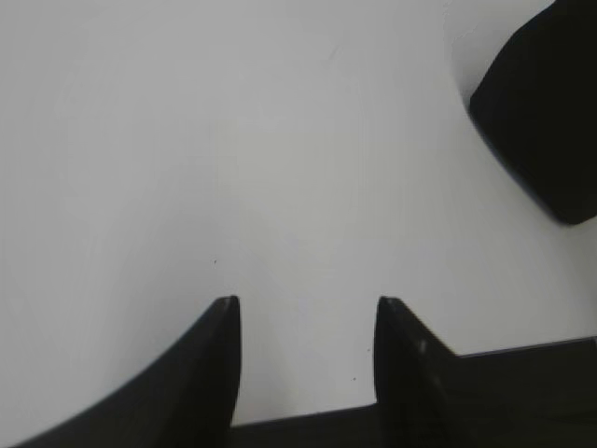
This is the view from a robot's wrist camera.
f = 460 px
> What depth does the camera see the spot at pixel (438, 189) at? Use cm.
43.5
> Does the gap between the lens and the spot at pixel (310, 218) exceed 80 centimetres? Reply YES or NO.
NO.
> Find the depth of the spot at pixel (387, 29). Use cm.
55.1
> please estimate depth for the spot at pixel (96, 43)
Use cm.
51.8
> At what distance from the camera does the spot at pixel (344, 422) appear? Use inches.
13.0
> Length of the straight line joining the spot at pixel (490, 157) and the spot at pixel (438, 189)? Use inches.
2.7
